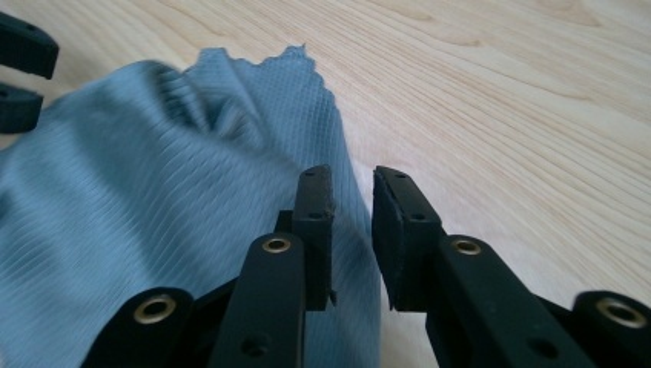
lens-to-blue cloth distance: 14 cm
